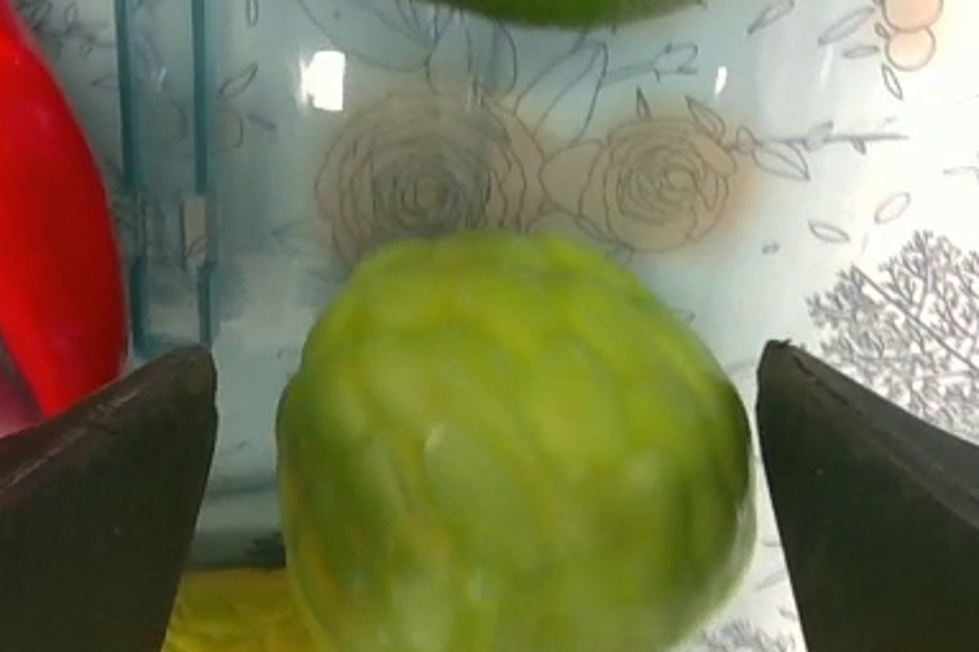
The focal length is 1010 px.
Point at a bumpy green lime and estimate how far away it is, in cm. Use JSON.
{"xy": [520, 474], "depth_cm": 11.5}
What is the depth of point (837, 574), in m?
0.115
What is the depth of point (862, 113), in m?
0.176
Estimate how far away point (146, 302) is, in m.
0.185
